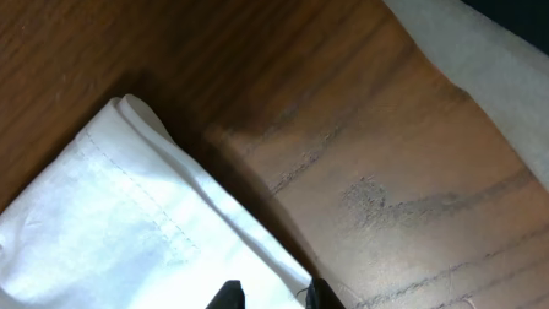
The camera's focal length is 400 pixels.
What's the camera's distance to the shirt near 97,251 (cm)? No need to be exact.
Around 14 centimeters.
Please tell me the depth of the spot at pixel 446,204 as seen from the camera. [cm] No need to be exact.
Close to 15 centimeters.
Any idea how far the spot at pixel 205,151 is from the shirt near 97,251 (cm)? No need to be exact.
approx 5 centimeters
